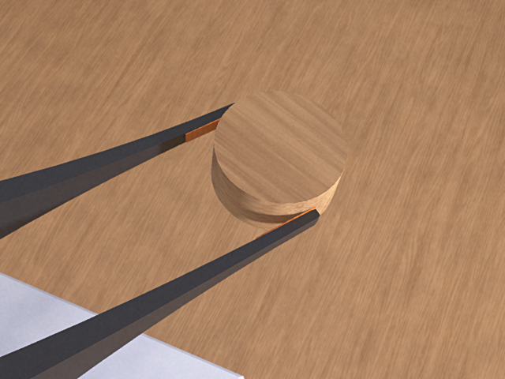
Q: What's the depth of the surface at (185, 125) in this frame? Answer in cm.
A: 26 centimeters
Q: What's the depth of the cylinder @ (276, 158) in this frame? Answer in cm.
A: 25 centimeters
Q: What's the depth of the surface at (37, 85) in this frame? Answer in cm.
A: 158 centimeters
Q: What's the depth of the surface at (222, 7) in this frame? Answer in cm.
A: 165 centimeters
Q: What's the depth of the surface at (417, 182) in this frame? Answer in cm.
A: 138 centimeters
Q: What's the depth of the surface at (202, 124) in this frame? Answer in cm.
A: 27 centimeters
